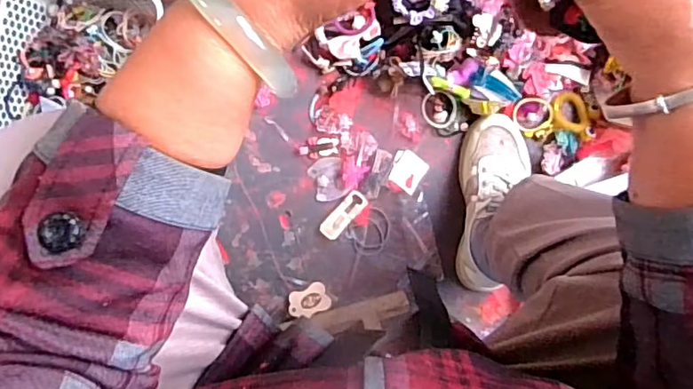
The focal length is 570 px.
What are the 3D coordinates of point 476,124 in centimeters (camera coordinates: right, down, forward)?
(18.1, -9.7, 78.8)

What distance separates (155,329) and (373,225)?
1.764 ft

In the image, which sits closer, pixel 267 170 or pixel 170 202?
pixel 170 202

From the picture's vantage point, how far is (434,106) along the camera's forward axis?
78.9cm

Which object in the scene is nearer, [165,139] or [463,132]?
[165,139]

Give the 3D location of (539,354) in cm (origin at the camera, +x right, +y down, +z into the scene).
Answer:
(14.4, 11.9, 42.3)

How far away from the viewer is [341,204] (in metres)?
0.803

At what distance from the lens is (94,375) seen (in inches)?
10.70

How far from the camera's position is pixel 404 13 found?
731 mm

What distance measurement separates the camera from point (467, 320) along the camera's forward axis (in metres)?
0.836

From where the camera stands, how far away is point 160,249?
10.77 inches

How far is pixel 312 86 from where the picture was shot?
796 millimetres

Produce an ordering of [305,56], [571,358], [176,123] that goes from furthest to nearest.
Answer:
[305,56] > [571,358] > [176,123]

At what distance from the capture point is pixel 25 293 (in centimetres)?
25.6

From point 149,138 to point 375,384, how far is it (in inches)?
6.22

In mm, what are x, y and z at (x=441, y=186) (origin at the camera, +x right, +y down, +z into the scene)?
(137, -12, 821)

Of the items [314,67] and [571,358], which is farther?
[314,67]

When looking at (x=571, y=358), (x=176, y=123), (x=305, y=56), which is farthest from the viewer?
(x=305, y=56)

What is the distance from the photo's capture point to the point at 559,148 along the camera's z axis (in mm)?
794

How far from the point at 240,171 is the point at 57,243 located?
56.5cm

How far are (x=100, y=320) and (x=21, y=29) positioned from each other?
1.962 ft

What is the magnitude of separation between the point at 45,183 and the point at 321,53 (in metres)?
0.577

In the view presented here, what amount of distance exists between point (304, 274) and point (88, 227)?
58.3 centimetres
